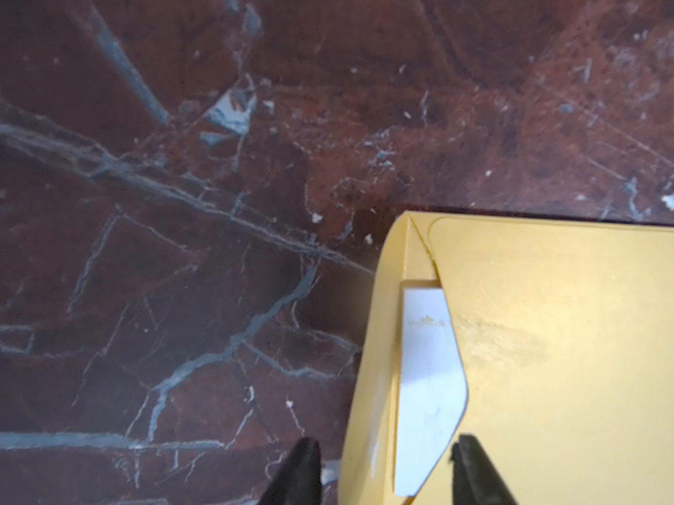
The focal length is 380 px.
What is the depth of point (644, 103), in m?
0.100
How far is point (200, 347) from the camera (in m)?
0.115
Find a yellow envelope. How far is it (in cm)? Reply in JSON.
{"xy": [600, 317], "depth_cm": 11.6}
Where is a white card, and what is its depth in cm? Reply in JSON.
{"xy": [431, 368], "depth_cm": 11.6}
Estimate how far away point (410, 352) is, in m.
0.114
